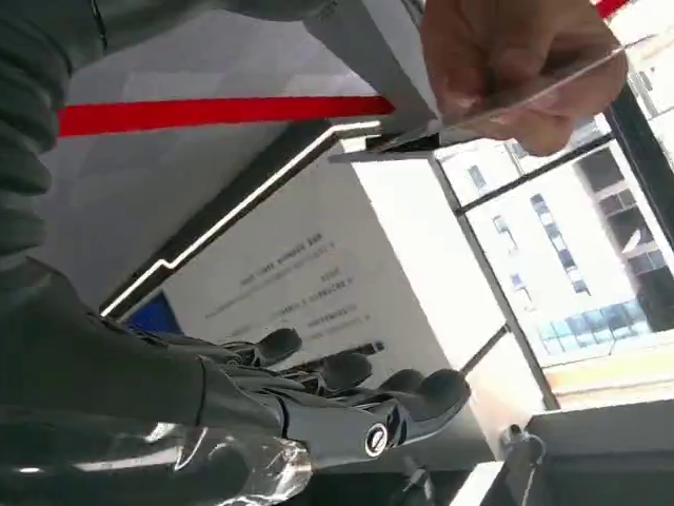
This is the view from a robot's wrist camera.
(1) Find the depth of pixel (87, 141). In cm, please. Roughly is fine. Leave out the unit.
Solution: 229
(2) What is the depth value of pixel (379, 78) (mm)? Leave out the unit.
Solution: 1189
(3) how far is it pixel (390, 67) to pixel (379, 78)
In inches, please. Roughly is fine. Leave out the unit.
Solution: 2
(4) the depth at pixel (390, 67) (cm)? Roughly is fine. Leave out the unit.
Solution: 114
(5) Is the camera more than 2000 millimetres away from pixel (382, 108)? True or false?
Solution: false
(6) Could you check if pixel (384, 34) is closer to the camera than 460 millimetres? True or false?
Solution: false
